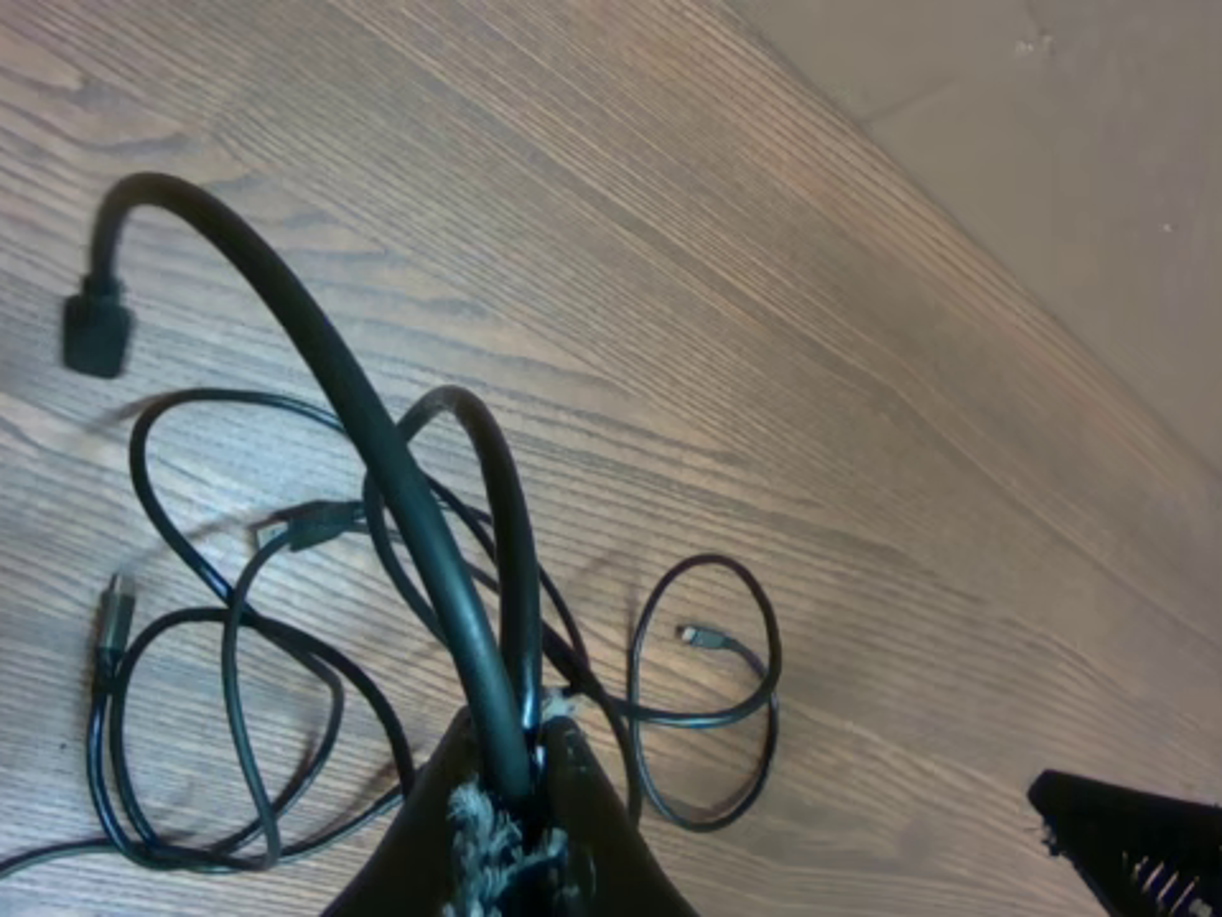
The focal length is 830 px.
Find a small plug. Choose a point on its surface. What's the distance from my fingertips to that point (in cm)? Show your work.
Where the fingertips would meet: at (521, 753), depth ≈ 9.5 cm
Small plug: at (95, 309), depth ≈ 30.6 cm
Forward = object depth - fingertip depth = 30.6 - 9.5 = 21.1 cm
Right of the fingertips ≈ -16.0 cm
Down from the fingertips ≈ -9.0 cm
Straight-line distance = sqrt(forward^2 + right^2 + down^2) = sqrt(21.1^2 + (-16.0)^2 + (-9.0)^2) = 28.0 cm
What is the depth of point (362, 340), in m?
0.361
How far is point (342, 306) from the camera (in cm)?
35.7
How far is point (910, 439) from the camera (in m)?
0.571
